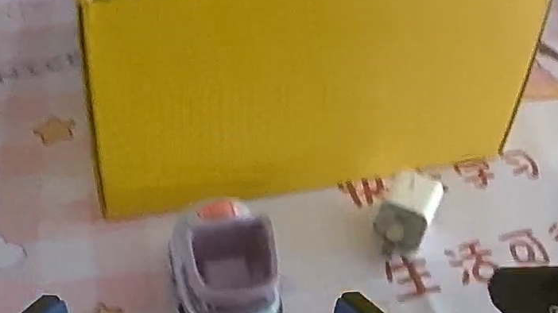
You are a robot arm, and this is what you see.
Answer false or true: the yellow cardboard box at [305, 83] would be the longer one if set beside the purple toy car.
true
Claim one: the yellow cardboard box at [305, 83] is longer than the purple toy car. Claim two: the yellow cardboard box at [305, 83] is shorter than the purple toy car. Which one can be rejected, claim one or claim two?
claim two
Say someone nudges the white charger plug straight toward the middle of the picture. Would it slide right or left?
left
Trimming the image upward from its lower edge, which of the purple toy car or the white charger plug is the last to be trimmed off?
the white charger plug
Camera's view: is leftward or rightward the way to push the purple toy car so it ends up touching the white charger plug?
rightward
